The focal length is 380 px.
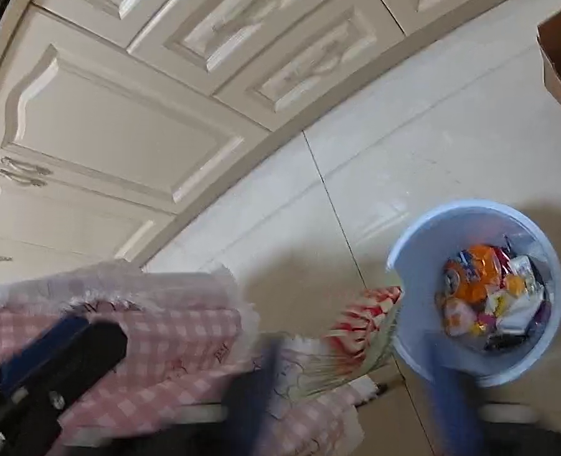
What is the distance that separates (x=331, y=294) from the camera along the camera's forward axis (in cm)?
86.3

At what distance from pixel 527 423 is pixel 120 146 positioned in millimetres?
918

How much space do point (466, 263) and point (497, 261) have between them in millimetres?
55

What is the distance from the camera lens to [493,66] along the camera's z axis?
71.0 cm

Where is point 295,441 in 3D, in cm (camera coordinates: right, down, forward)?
(0.7, 20.5, 33.1)

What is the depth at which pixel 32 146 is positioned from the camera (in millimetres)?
728

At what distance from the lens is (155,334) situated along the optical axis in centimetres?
37.4

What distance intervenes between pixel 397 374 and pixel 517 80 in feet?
2.247

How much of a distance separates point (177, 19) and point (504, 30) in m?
0.714

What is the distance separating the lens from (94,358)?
0.124 metres

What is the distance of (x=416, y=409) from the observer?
2.216 feet

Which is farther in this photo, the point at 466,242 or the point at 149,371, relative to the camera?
the point at 466,242

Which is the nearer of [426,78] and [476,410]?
[476,410]

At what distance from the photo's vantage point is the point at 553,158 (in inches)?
23.80

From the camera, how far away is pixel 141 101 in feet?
2.463

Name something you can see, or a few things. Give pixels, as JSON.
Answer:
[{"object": "red-and-white checked wrapper", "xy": [367, 325]}]

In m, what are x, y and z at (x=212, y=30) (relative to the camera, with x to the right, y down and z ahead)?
(-0.143, -0.367, 0.652)

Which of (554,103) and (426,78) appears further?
(426,78)
